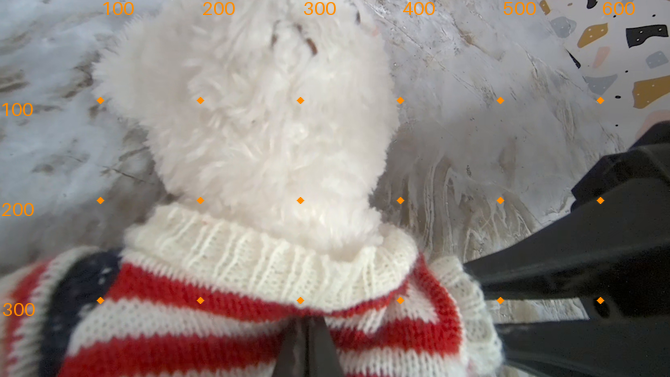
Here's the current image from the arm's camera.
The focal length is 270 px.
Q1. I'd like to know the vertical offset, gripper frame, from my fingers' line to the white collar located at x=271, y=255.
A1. 3.0 cm up in the tool frame.

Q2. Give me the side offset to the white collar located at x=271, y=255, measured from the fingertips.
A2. Looks like 1.0 cm left.

